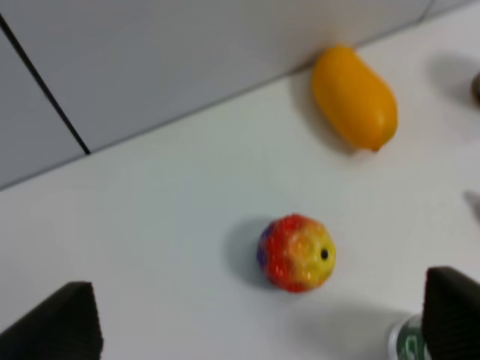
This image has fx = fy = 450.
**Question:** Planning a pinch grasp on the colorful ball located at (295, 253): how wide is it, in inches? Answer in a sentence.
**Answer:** The colorful ball located at (295, 253) measures 2.5 in across.

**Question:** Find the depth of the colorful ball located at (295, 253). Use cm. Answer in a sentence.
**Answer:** The colorful ball located at (295, 253) is at a depth of 36.9 cm.

